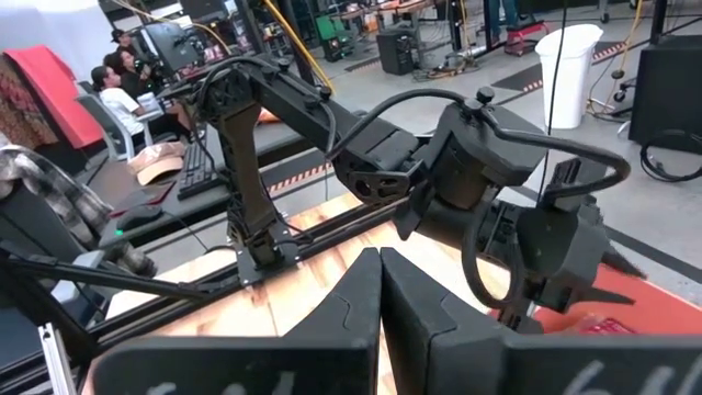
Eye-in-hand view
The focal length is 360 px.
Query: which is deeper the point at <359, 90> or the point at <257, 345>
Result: the point at <359, 90>
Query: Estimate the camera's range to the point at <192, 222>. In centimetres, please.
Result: 95.5 centimetres
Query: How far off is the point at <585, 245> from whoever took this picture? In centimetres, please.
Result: 26.5 centimetres
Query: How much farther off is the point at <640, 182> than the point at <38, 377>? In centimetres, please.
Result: 129.8 centimetres
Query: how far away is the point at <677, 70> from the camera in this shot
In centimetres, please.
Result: 182.3 centimetres
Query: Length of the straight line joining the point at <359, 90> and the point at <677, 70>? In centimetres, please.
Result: 366.2 centimetres
